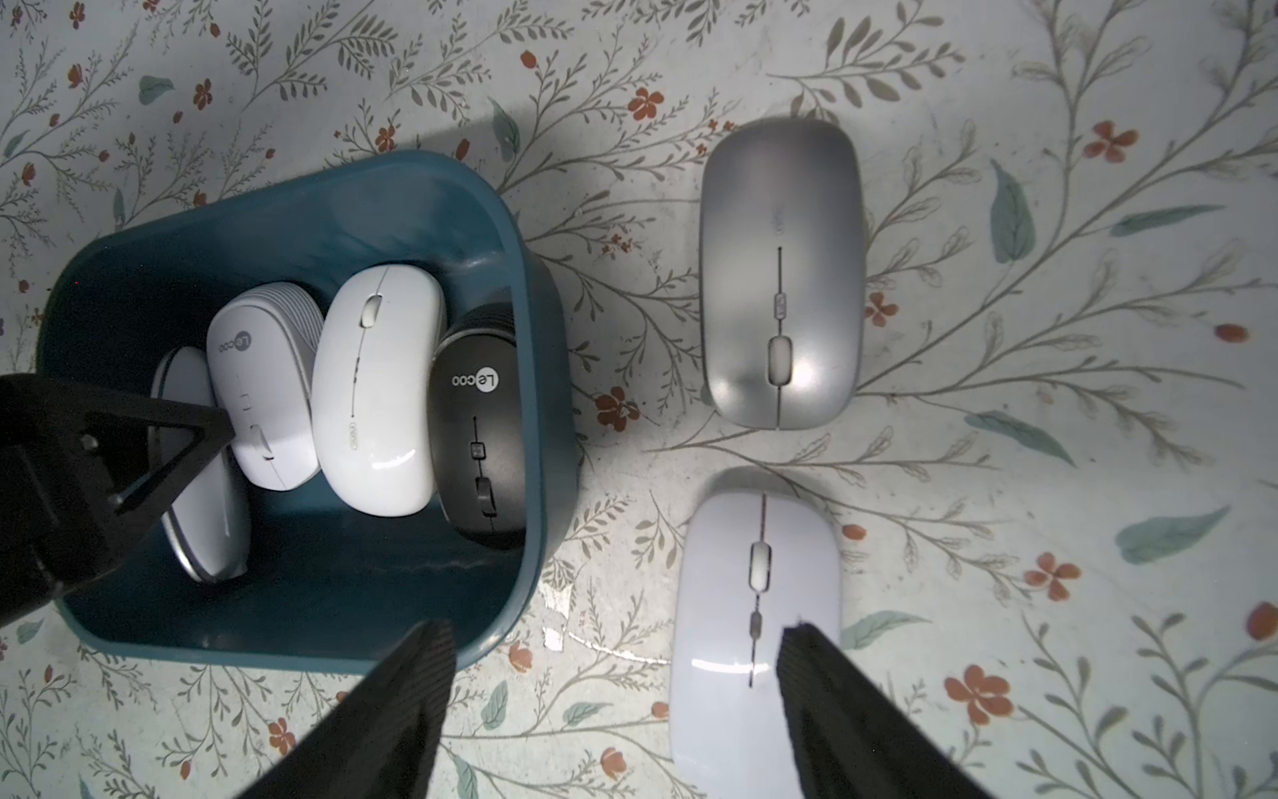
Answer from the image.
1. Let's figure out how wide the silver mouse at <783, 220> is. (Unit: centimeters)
Probably around 5.5 cm.
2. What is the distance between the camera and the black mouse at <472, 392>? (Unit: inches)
I'd say 7.0 in.
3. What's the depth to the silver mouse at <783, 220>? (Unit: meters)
Roughly 0.158 m from the viewpoint.
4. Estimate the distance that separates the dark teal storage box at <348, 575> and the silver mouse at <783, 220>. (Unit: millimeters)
That's roughly 247 mm.
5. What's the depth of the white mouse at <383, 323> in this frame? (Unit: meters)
0.196 m.
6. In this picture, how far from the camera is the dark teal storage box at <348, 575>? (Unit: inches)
It's about 8.8 in away.
